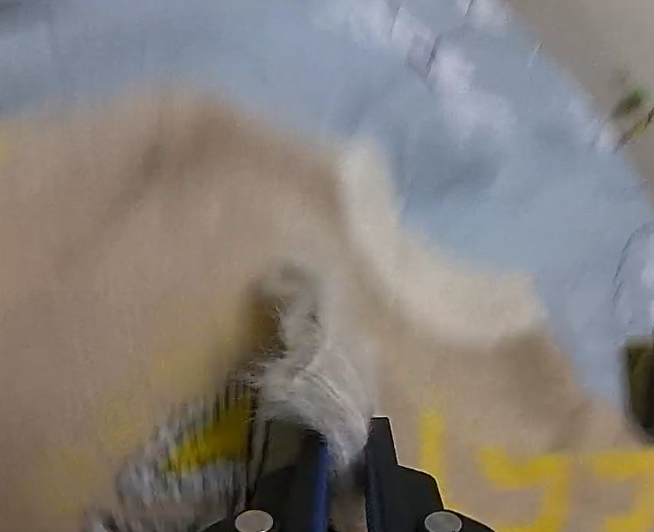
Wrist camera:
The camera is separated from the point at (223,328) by 15 cm.
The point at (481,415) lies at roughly 22 cm from the camera.
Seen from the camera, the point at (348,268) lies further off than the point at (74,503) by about 10 cm.
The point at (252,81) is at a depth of 23 cm.
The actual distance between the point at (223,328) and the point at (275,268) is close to 3 cm.
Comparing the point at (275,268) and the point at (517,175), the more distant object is the point at (517,175).
